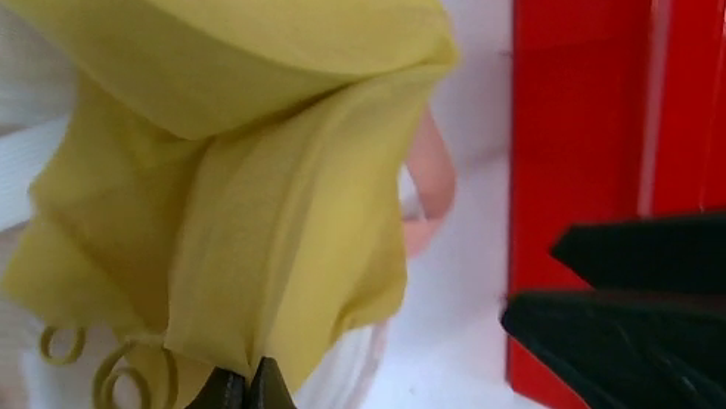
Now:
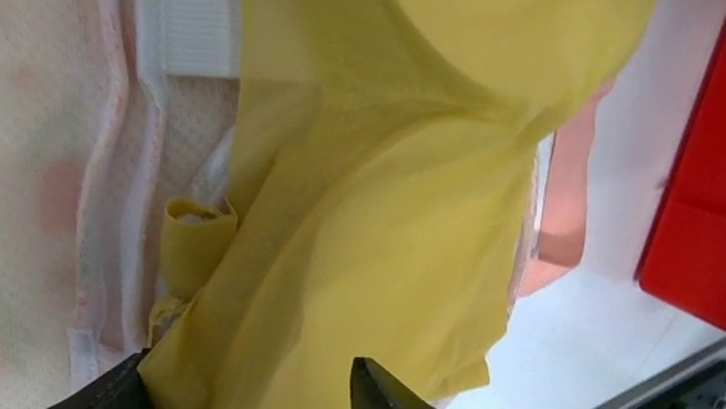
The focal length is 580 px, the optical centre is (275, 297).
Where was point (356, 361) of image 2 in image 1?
moved
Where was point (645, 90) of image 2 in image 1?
[453, 236]
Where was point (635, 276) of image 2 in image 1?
[506, 378]
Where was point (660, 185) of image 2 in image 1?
[501, 301]
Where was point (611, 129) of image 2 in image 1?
[431, 275]
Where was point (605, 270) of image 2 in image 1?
[473, 385]
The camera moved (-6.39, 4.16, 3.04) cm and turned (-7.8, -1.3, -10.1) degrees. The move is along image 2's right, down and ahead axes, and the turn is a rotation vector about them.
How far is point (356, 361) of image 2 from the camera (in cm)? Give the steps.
Same point in image 1: it moved, so can't triangulate
Estimated depth ≈ 14.6 cm
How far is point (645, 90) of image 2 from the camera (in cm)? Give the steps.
Same point in image 1: (453, 236)
Lens distortion: small
Corrected for the turn = (453, 236) rotated by (7.8, 1.3, 10.1) degrees = (486, 189)
Shift in x = 486 - 645 = -159 px
Pixels from centre = 486 - 275 = 211 px
Depth = (focal length × move right - pixels from centre × move ahead) / shift = (580 × (-6.39) - 211 × 3.04) / (-159) = (-3706.2 - 641.44) / (-159) = -4347.64 / (-159) = 27.3 cm
